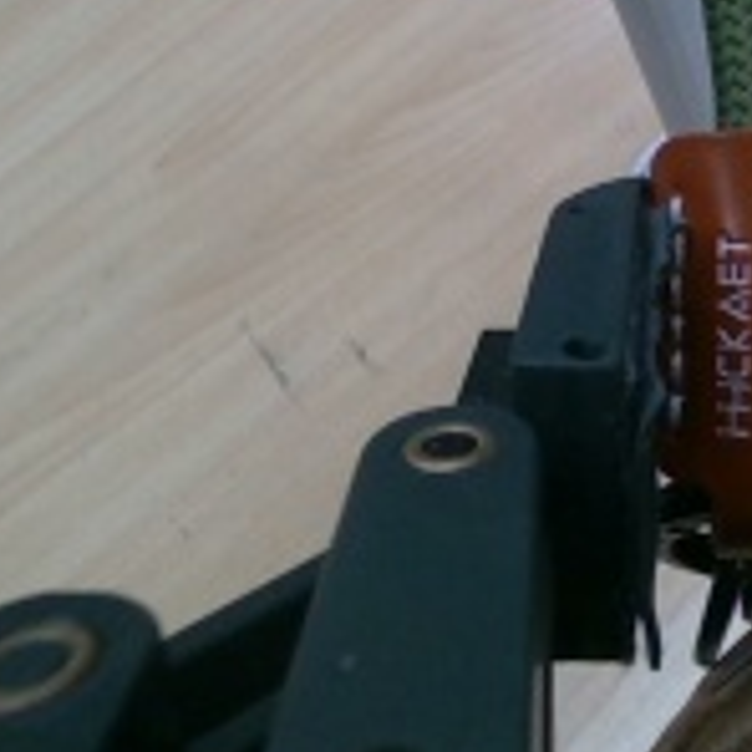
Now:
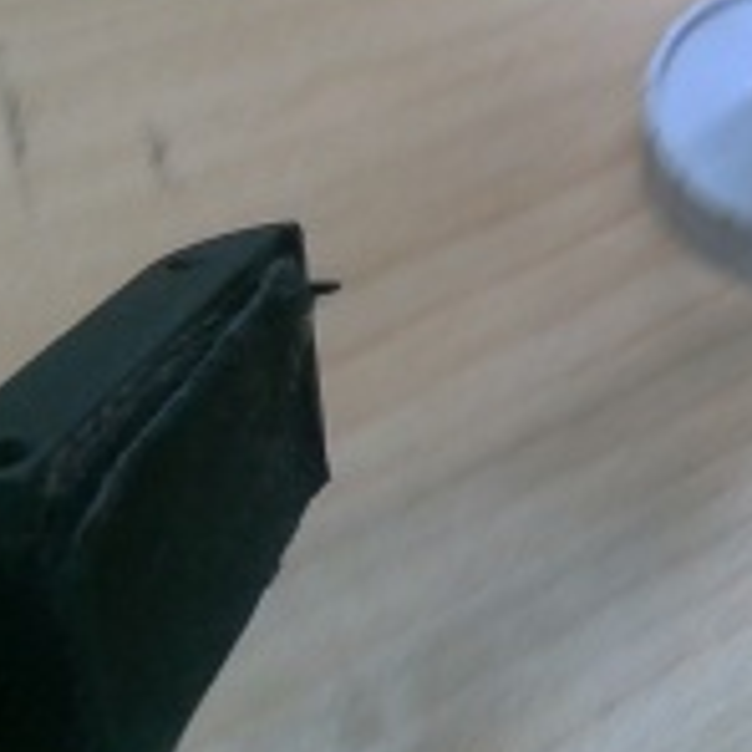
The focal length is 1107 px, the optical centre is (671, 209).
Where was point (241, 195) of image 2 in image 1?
[420, 363]
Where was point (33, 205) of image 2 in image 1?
[306, 408]
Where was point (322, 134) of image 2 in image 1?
[451, 310]
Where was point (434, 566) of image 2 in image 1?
hidden
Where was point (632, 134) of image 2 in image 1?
hidden
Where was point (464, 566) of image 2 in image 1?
hidden
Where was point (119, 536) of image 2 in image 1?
on the gripper
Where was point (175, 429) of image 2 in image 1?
on the gripper
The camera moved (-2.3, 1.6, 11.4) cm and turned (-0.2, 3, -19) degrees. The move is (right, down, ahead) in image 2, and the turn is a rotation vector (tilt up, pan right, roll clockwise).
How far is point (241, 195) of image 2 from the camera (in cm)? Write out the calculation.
Match in image 1: (420, 363)
Lens distortion: small
Corrected for the turn = (420, 363) rotated by (0.2, -3, 19) degrees = (323, 260)
Disparity in x = 323 - 241 = 82 px
Pixels from centre = 323 - 671 = -348 px
Depth = (focal length × move right - pixels from centre × move ahead) / disparity = (1107 × (-2.3) - (-348) × 11.4) / 82 = (-2546.1 - (-3967.2)) / 82 = 1421.1 / 82 = 17.3 cm
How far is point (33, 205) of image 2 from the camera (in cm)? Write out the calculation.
Match in image 1: (306, 408)
Lens distortion: small
Corrected for the turn = (306, 408) rotated by (0.2, -3, 19) degrees = (196, 266)
Disparity in x = 196 - 33 = 163 px
Pixels from centre = 196 - 671 = -475 px
Depth = (focal length × move right - pixels from centre × move ahead) / disparity = (1107 × (-2.3) - (-475) × 11.4) / 163 = (-2546.1 - (-5415)) / 163 = 2868.9 / 163 = 17.6 cm
